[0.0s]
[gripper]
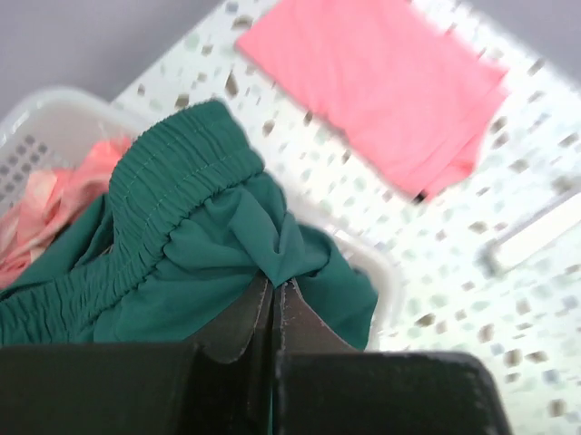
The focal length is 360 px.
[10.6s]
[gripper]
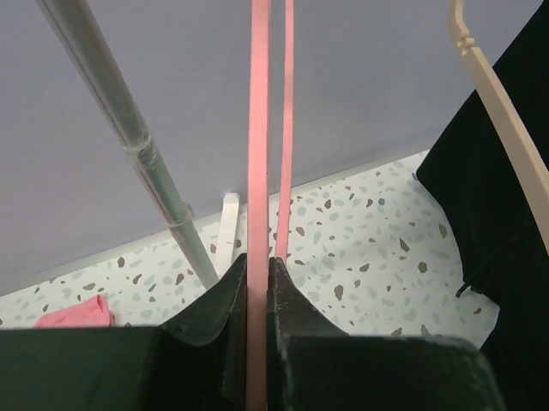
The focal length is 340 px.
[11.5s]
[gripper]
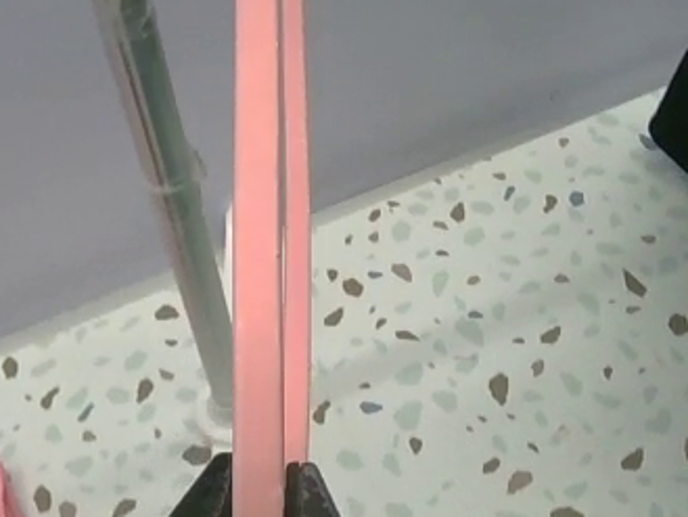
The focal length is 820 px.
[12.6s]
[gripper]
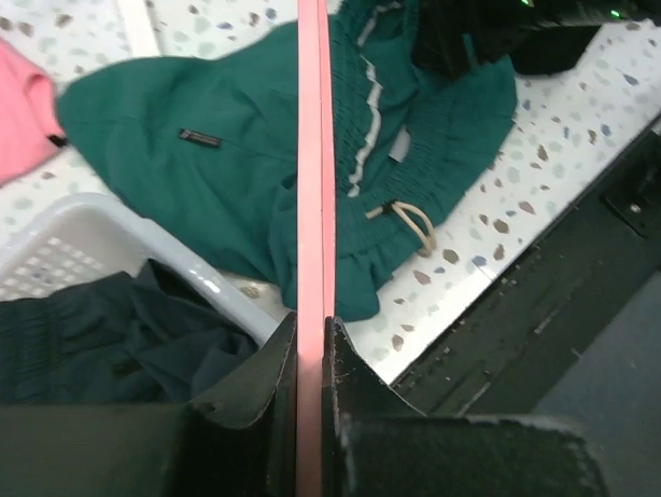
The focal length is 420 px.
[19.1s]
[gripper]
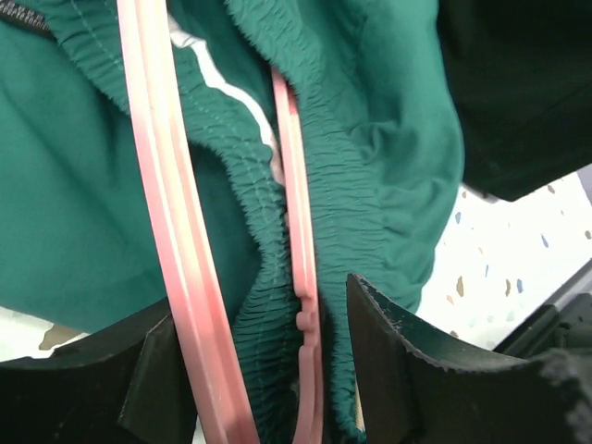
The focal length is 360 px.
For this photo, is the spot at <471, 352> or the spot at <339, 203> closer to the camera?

the spot at <471, 352>

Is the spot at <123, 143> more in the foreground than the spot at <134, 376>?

no

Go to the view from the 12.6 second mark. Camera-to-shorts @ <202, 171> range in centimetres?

39 centimetres

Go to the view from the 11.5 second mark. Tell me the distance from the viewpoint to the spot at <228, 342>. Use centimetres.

49 centimetres

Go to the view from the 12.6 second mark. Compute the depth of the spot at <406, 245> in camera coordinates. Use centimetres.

40 centimetres

